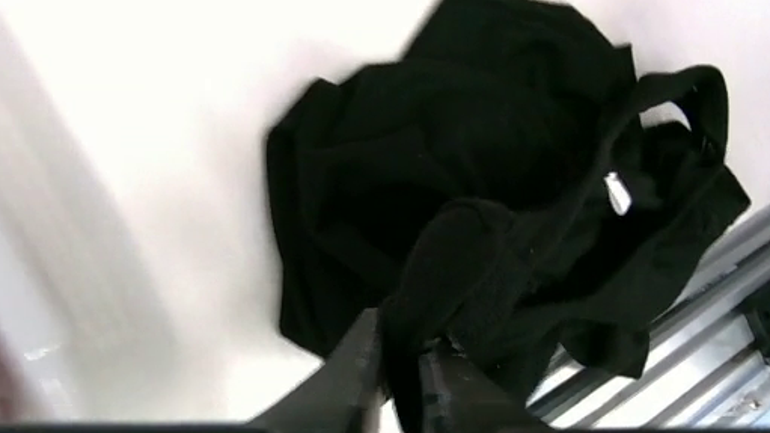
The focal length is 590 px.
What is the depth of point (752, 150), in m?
0.44
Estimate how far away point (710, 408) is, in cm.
40.8
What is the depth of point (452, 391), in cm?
9.3
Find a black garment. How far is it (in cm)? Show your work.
Location: (437, 187)
Edges: (307, 90), (657, 315)
Apparent size = sqrt((657 - 307)**2 + (315 - 90)**2) = 416 px
Actual size ~ 23.7 cm
Distance from the camera = focal length * actual size / apparent size = 590 * 23.7 / 416 = 33.6 cm
